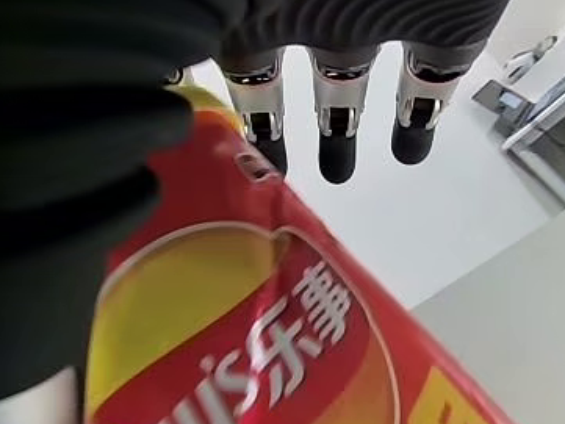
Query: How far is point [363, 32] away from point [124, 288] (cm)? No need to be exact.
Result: 6 cm.
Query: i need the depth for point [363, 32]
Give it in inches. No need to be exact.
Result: 3 in.
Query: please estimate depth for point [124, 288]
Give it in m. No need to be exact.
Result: 0.09 m.
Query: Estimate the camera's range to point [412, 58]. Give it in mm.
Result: 110 mm.
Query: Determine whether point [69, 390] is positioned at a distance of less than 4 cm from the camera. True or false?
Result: False.
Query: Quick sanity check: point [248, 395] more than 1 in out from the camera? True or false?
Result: True.
